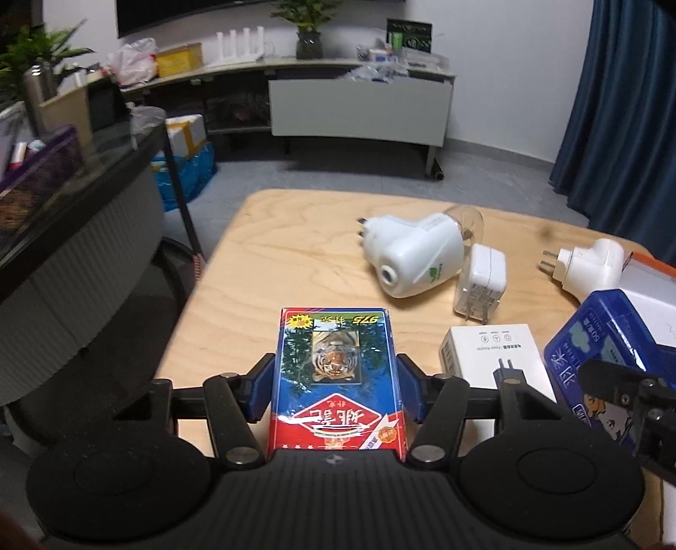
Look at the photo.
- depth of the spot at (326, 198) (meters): 0.309
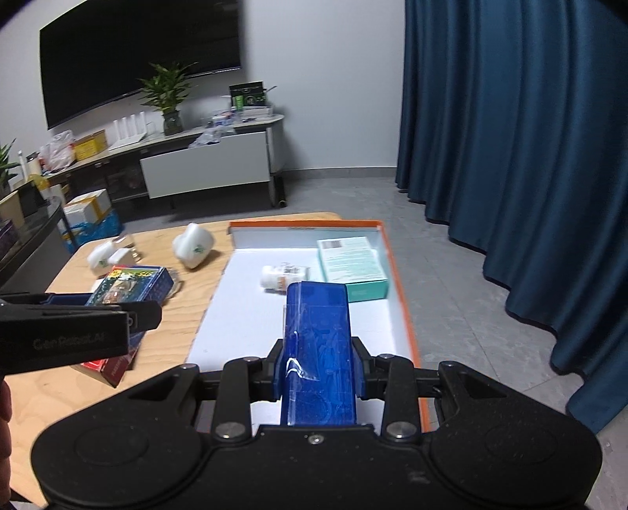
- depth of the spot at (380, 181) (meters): 1.634
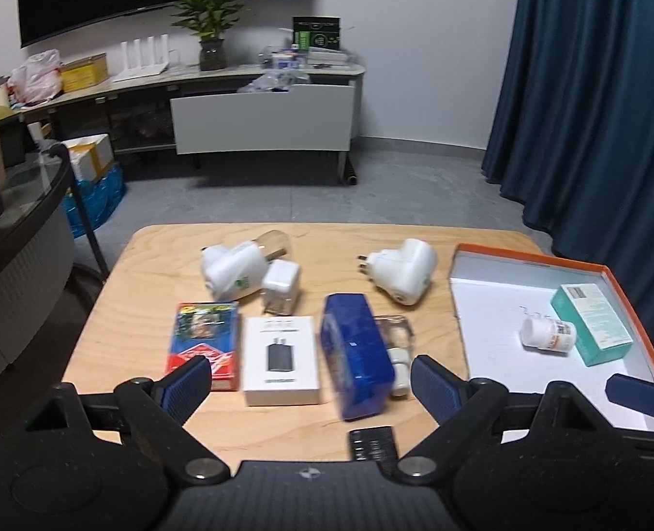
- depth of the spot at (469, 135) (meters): 1.552
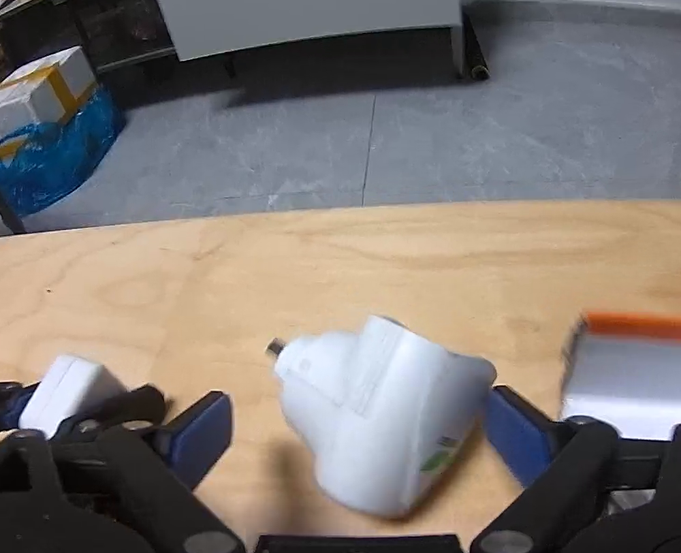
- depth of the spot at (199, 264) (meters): 0.246
